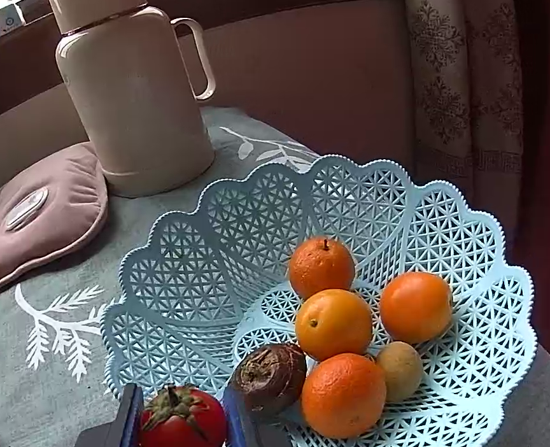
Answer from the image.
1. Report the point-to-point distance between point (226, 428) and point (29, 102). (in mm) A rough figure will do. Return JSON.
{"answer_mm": 589}
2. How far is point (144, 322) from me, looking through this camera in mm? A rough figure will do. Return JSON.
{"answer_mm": 197}
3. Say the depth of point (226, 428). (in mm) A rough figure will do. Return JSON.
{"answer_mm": 100}
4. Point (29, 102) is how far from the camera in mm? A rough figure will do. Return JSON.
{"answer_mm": 498}
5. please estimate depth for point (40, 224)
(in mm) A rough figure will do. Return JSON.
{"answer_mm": 309}
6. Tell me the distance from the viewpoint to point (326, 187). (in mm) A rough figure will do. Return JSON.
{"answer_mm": 270}
